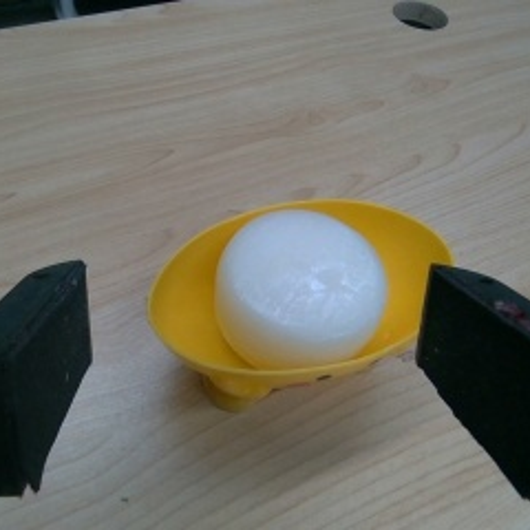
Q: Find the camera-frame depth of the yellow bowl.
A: Approximately 0.208 metres
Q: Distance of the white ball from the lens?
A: Approximately 0.172 metres
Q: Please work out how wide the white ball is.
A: Approximately 0.062 metres
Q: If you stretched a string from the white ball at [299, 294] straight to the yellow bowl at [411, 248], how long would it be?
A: Approximately 0.069 metres
